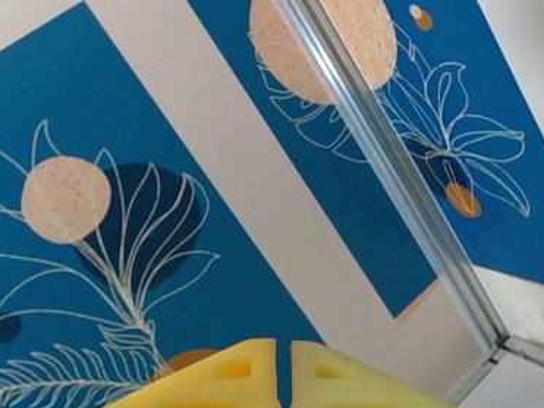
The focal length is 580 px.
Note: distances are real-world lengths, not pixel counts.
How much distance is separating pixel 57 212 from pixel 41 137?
9.0 centimetres

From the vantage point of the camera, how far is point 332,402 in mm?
73

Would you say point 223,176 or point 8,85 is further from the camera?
point 223,176

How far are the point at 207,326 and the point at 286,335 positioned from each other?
11.7cm

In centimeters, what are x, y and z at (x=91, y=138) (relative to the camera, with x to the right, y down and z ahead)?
(-21.7, -7.9, 69.2)

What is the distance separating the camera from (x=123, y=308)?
28.69 inches

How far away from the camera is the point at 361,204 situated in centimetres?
84.2

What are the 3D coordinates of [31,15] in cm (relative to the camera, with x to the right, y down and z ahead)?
(-27.7, -21.7, 65.0)

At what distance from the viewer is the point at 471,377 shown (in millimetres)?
912

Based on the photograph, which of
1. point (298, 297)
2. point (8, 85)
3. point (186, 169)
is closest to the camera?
point (8, 85)

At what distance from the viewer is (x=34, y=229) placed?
0.679m

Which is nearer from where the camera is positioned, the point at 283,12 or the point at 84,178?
the point at 84,178

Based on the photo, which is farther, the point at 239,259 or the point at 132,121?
the point at 239,259

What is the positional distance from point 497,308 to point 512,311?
0.031m

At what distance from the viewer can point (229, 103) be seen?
2.466ft

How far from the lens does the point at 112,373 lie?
731 mm

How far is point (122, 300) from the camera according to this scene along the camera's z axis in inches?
28.61

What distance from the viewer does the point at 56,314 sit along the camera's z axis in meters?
0.699

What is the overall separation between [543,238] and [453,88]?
217mm

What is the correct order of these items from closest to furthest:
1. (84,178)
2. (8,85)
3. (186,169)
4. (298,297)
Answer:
(8,85) → (84,178) → (186,169) → (298,297)

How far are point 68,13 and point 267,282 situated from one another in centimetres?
42.6

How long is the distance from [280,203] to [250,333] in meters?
0.182

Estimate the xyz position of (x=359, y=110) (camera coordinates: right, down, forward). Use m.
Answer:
(0.122, -0.130, 0.793)
